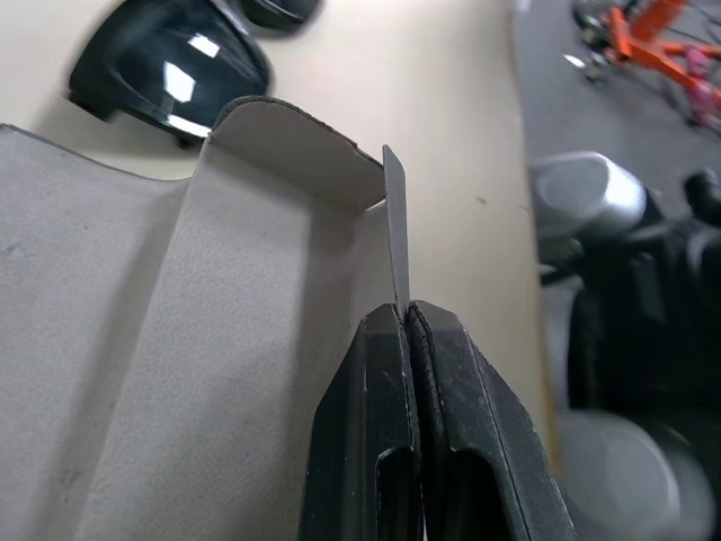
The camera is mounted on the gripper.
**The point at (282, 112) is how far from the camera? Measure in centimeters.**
The point at (282, 112) sits about 12.0 cm away.

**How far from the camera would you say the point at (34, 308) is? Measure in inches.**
4.1 in.

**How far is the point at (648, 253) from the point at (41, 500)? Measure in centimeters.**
approx 35.1 cm

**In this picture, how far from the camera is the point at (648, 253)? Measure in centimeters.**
About 30.9 cm.

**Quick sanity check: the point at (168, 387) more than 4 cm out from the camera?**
Yep

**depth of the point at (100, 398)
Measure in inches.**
Around 3.6 in.

